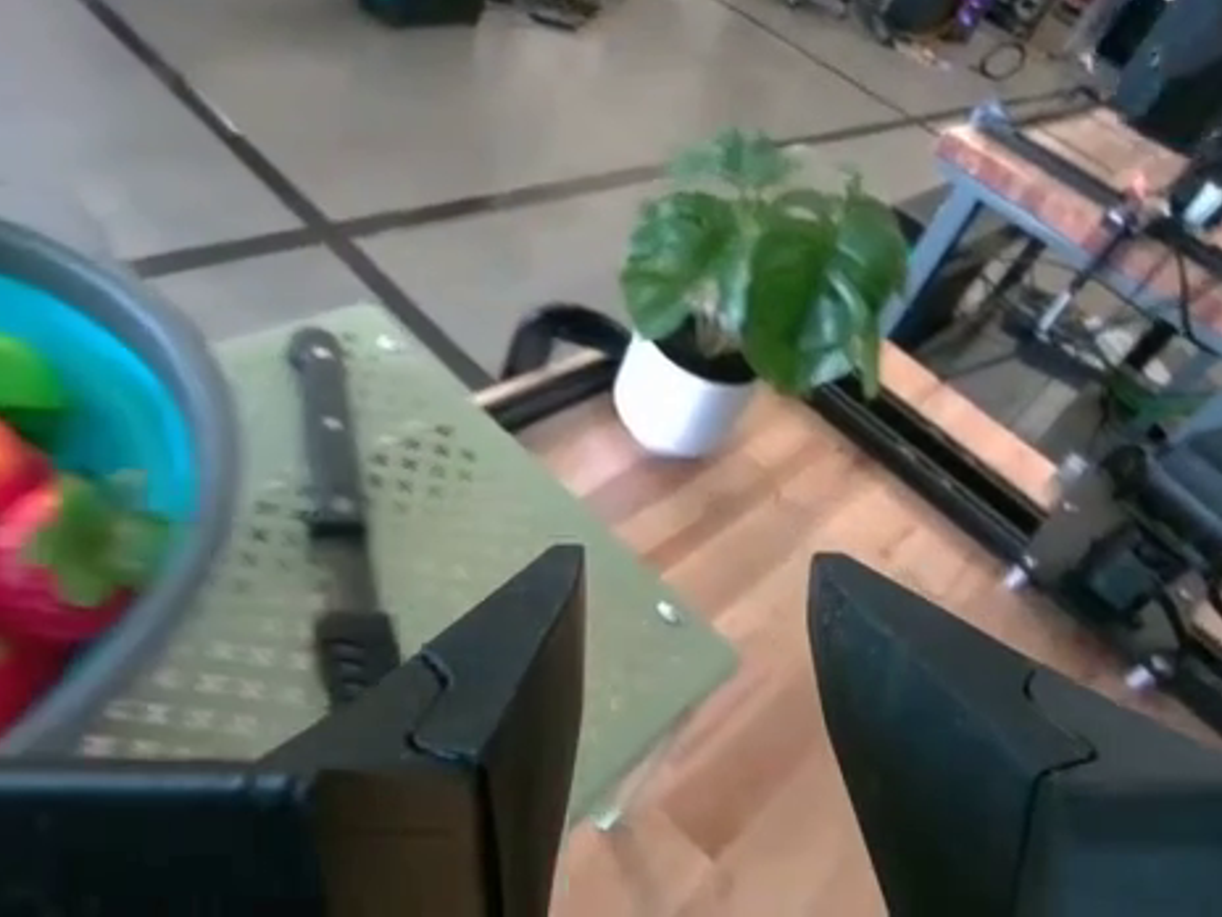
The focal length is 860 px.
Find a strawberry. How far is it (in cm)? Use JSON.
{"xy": [69, 549], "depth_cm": 18.1}
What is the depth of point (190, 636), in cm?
25.3
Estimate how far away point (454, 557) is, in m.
0.312
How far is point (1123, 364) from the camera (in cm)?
259.5
